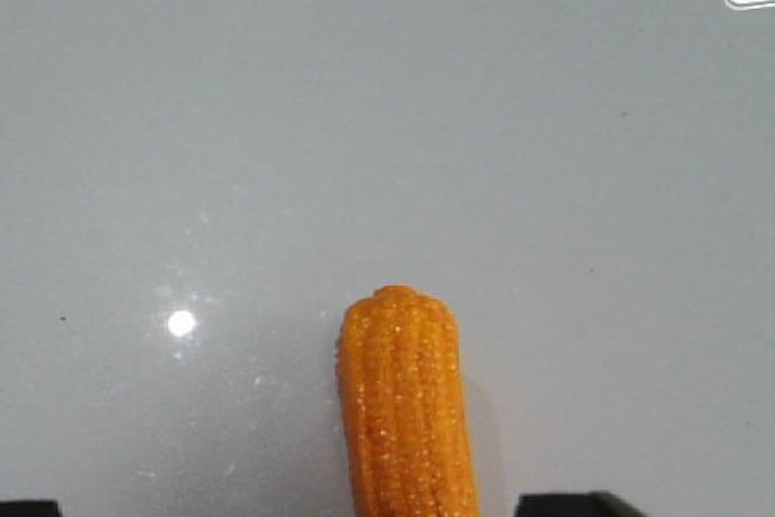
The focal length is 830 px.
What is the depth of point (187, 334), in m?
0.37
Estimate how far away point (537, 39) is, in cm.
41.7
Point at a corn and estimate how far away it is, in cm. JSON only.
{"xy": [413, 480], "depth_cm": 27.8}
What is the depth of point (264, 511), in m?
0.33
